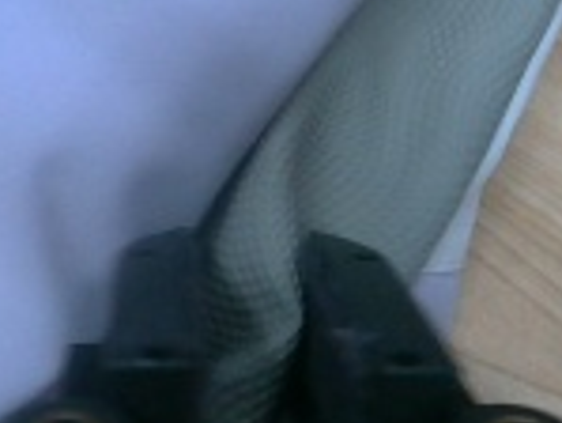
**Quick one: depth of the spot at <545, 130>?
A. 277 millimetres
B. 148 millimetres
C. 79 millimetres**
B.

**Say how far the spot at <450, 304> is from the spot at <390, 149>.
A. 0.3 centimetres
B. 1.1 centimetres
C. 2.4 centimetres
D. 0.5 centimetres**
C.

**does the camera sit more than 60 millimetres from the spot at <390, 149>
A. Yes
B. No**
A.

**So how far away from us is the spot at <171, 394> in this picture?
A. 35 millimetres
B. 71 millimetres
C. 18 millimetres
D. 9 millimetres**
B.

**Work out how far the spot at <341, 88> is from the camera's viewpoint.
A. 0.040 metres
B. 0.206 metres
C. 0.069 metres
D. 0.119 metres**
D.

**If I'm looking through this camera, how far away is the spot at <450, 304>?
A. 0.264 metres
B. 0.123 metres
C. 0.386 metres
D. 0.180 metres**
B.

